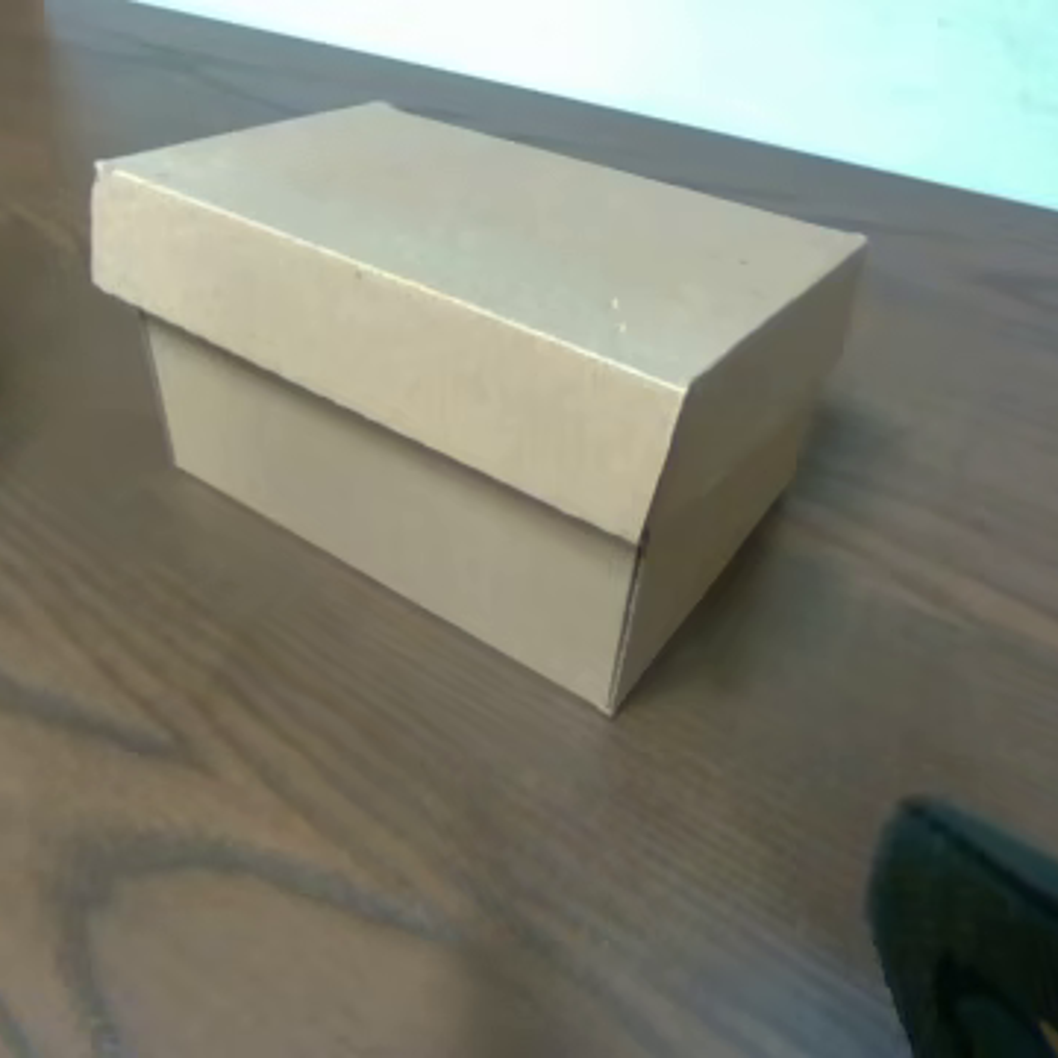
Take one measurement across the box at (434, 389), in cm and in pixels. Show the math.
Real size ≈ 15.3 cm
Edge pixels: (382, 581), (502, 142)
Size in the image = √((502 − 382)² + (581 − 142)²) = 455 px
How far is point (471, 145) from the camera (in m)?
0.328
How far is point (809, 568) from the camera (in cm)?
32.6
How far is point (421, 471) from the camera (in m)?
0.265
